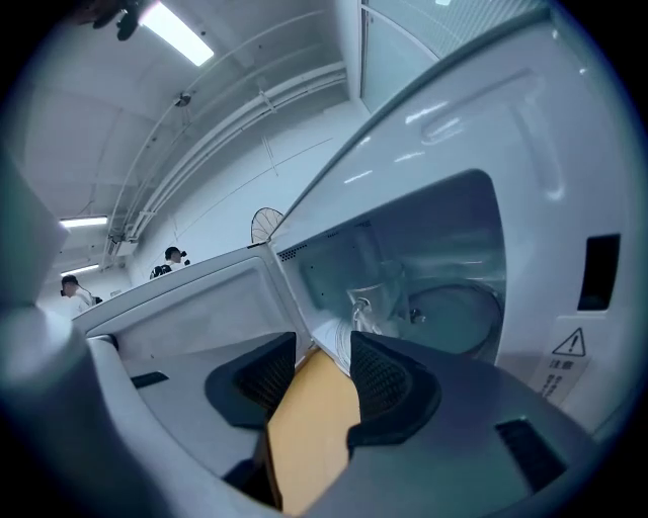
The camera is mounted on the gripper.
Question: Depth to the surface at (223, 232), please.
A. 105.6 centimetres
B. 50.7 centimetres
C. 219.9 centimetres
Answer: C. 219.9 centimetres

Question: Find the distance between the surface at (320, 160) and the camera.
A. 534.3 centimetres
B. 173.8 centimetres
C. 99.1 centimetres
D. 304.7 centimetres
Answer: B. 173.8 centimetres

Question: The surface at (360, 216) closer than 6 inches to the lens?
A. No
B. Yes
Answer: B. Yes

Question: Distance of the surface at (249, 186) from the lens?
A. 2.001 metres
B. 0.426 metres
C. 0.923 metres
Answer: A. 2.001 metres

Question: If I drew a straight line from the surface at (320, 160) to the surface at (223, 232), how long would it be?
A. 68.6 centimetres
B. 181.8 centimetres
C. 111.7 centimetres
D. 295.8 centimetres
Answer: B. 181.8 centimetres

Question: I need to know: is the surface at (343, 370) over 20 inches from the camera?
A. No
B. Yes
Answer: A. No

